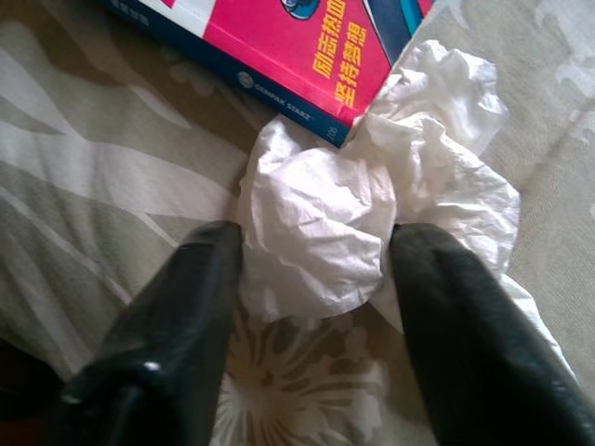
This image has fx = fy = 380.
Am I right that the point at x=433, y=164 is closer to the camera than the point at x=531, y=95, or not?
yes
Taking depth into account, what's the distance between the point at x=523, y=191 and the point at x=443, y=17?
0.066 m
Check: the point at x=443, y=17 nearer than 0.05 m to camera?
no
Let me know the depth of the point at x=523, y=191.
0.121 m
